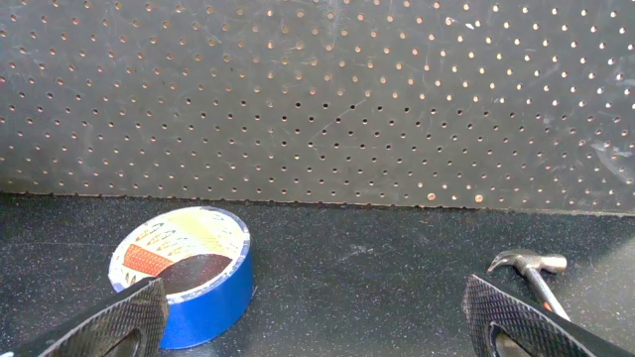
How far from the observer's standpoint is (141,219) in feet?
1.040

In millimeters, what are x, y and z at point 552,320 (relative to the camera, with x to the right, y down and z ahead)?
(50, 29, 68)

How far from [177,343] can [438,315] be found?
186 millimetres

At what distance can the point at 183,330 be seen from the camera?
0.672 ft

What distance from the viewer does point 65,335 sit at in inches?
2.49

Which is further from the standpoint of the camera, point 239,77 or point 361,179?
point 361,179

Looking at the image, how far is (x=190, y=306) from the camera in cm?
19.6

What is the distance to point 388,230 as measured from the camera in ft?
1.044

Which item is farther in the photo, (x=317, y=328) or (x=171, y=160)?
(x=171, y=160)

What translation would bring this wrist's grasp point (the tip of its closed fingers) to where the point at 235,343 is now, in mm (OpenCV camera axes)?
(-54, 79, 120)

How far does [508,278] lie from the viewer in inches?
10.83

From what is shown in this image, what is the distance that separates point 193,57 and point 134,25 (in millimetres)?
54

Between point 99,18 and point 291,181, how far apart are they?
8.67 inches

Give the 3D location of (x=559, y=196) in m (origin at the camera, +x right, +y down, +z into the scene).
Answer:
(0.259, 0.016, 0.342)

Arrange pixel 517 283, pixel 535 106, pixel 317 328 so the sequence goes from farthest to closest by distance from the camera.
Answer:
1. pixel 535 106
2. pixel 517 283
3. pixel 317 328

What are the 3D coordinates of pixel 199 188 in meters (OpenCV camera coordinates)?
(-0.121, 0.008, 0.339)

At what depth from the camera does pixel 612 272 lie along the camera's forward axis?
28.5 centimetres

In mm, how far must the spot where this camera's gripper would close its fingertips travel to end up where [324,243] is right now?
203

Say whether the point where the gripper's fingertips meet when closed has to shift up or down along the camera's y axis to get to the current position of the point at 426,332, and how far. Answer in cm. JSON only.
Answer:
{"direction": "down", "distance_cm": 7.8}

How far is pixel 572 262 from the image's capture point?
11.50 inches

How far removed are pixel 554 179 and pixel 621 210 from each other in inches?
3.59

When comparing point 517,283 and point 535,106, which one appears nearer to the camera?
point 517,283

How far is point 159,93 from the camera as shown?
0.300m

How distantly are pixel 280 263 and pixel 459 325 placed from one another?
14.7 centimetres

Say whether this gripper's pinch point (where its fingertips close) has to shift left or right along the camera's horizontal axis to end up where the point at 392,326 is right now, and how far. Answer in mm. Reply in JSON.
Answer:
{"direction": "right", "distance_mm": 55}

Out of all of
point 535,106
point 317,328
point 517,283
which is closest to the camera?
point 317,328
